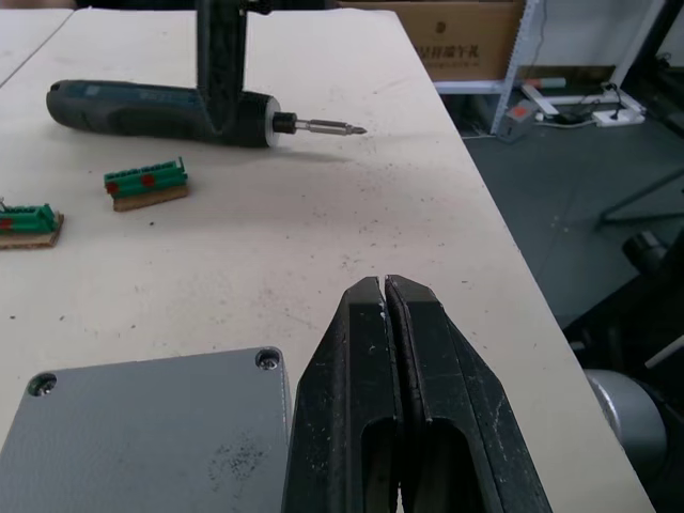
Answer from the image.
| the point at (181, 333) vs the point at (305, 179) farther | the point at (305, 179) |
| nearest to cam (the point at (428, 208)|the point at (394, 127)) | the point at (428, 208) |
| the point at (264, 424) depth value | 11.7 centimetres |
